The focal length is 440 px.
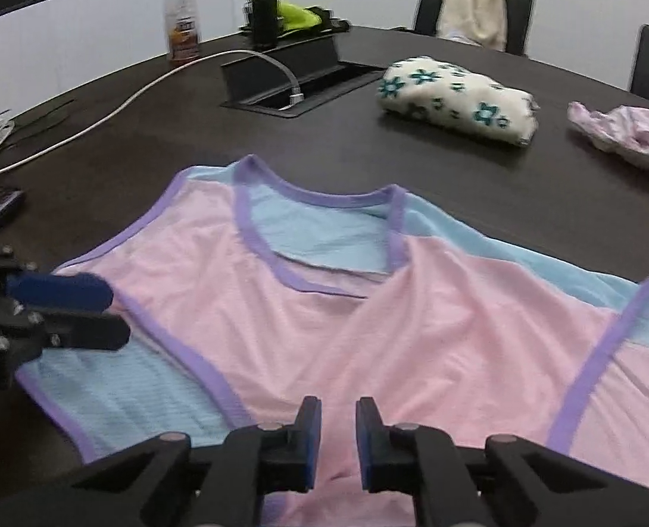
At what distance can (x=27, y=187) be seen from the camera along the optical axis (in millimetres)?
387

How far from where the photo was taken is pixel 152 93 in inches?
23.70

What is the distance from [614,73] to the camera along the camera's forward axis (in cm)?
190.4

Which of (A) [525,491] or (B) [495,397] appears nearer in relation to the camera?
(A) [525,491]

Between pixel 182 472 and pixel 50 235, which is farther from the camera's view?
pixel 50 235

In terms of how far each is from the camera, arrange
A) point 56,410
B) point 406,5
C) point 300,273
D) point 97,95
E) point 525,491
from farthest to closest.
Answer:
point 406,5 > point 97,95 > point 300,273 > point 56,410 > point 525,491

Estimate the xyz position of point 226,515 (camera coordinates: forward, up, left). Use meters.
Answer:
(0.059, -0.038, 0.015)

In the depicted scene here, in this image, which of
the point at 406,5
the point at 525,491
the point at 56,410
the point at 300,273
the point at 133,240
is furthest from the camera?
the point at 406,5

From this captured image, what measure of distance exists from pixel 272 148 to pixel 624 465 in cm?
38.5

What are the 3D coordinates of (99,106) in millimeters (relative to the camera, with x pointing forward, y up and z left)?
(581, 243, 339)

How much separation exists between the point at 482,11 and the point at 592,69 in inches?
39.02

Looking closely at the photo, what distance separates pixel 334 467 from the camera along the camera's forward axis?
167 millimetres

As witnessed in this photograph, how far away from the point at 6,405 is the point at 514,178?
1.421ft

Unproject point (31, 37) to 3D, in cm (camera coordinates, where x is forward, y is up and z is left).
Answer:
(145.0, 102.3, 128.3)

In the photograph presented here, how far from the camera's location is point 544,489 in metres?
0.060

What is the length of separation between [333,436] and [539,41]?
8.532 feet

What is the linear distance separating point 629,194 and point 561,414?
31.6cm

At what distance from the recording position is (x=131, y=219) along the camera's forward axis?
1.075 feet

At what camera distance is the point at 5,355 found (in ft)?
0.431

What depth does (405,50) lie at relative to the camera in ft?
2.706

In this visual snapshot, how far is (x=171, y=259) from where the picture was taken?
0.279 meters

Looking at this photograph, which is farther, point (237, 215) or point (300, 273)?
point (237, 215)

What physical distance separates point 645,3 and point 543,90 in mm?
1931
